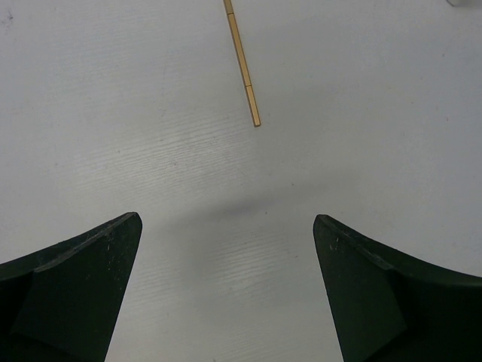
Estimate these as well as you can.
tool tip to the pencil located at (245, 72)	8 inches
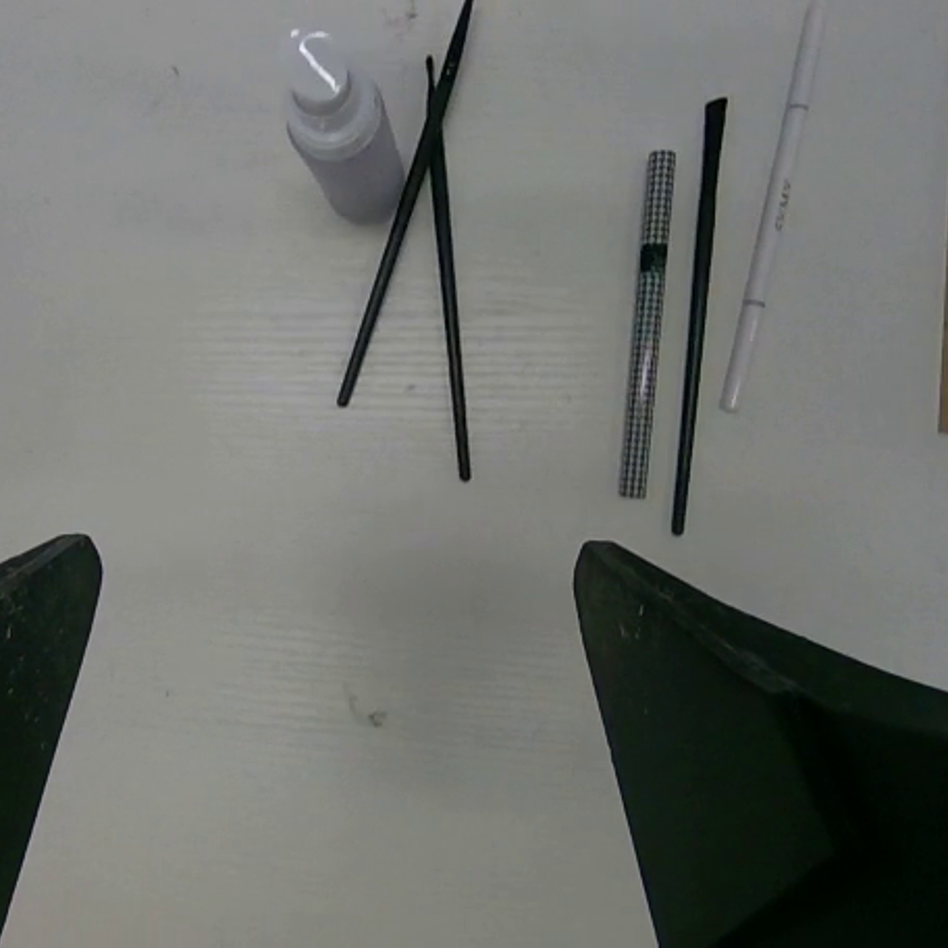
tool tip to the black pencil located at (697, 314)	8 inches
